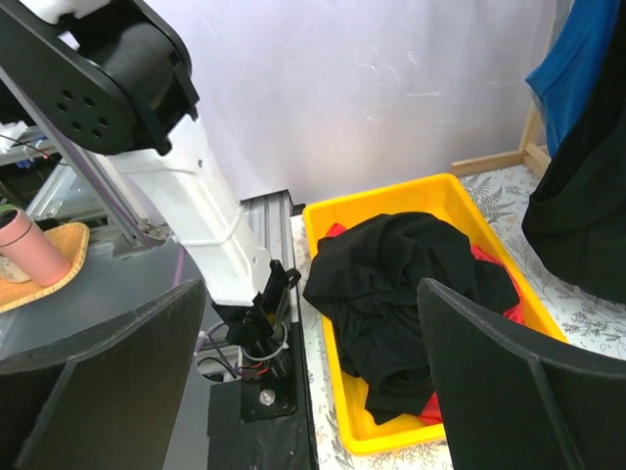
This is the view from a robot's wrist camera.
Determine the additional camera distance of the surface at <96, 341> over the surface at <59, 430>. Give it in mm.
20 mm
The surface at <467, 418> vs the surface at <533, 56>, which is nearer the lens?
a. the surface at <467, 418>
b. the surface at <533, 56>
a
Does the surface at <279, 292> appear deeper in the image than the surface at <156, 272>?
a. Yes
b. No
b
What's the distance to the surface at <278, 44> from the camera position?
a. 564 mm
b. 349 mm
a
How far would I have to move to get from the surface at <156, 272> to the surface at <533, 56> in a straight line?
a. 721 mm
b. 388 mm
a
